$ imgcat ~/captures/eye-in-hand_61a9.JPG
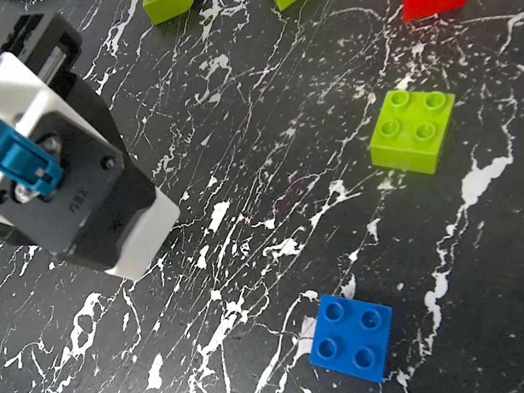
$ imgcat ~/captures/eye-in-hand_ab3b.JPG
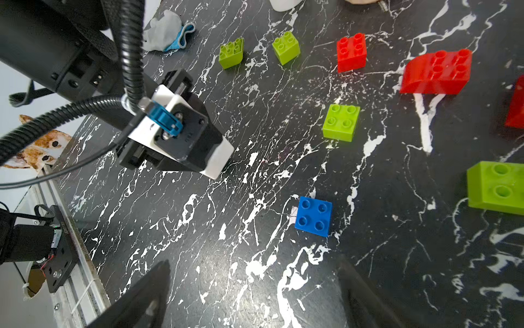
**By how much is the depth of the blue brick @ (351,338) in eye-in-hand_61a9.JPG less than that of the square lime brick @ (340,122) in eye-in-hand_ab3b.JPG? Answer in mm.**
32mm.

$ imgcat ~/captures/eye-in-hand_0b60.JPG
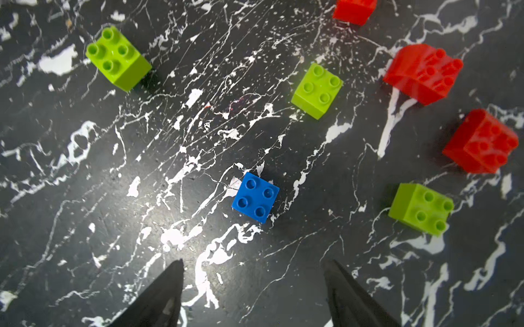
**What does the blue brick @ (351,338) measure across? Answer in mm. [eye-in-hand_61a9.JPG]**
32mm.

